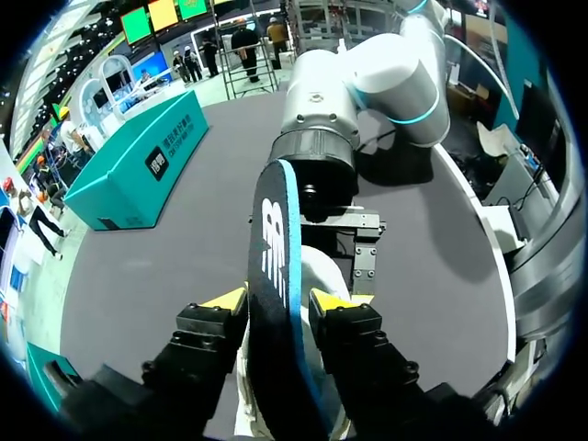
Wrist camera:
camera-to-point (197, 265) distance: 25 centimetres
point (201, 201) z-depth: 33 centimetres
distance camera to point (165, 87): 369 centimetres
measured depth of point (242, 159): 38 centimetres
farther from viewpoint point (310, 146) vs point (164, 230): point (164, 230)
point (307, 98) z distance from camera: 19 centimetres
point (201, 201) / point (242, 159) distance: 12 centimetres
